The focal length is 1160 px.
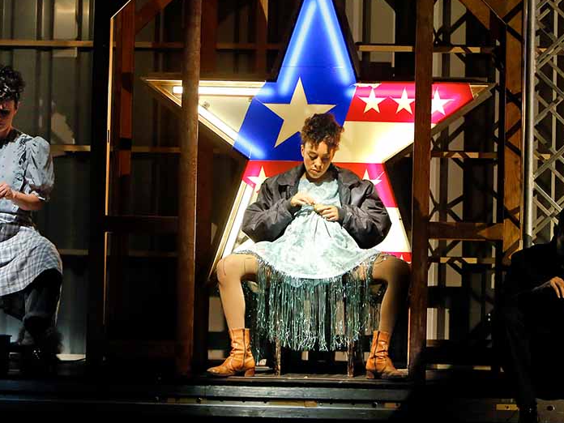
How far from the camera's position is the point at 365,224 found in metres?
6.66

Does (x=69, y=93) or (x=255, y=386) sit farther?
(x=69, y=93)

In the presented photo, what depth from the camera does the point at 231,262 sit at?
6.61 metres

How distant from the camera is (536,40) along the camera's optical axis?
24.7 ft

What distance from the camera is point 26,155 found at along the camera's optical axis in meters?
6.92

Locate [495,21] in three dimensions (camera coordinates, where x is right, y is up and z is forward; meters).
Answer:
(1.33, 1.19, 7.21)

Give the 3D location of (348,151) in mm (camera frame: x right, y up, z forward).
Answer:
(403, 364, 6970)

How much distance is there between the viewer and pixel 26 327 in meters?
6.67

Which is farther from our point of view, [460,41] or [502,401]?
[460,41]

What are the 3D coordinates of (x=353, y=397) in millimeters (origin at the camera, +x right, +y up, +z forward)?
(391, -1013, 6331)

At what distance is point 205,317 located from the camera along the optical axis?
715 centimetres

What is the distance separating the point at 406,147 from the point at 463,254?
3.77ft

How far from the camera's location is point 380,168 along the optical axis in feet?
22.9

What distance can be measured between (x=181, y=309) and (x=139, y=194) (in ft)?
4.94

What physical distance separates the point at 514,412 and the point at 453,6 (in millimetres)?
2833

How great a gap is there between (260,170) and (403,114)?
924 millimetres

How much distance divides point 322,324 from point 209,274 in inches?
31.8

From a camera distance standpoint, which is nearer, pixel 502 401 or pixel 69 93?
pixel 502 401

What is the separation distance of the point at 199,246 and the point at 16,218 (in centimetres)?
111

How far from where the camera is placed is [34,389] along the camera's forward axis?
641 centimetres

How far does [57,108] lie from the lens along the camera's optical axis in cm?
787
